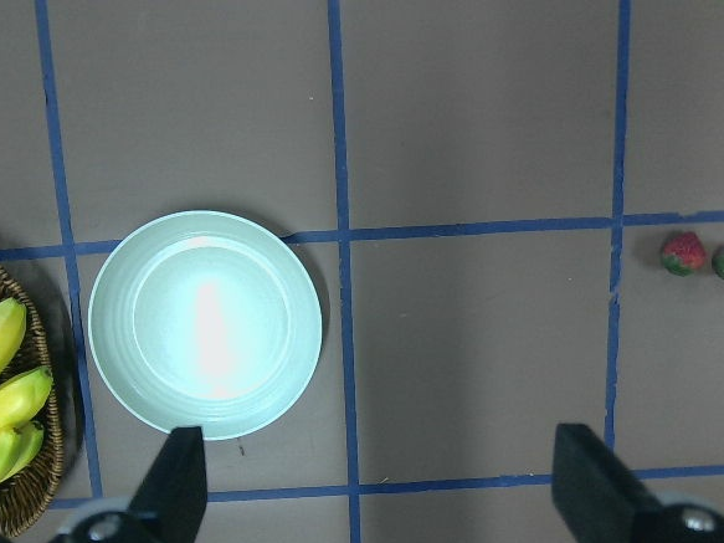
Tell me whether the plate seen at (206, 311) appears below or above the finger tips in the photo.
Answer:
above
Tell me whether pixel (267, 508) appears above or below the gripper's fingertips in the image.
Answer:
below
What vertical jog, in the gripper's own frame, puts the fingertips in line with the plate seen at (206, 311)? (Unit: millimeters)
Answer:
down 46 millimeters
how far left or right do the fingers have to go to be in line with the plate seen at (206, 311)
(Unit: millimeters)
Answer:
left 132 millimeters
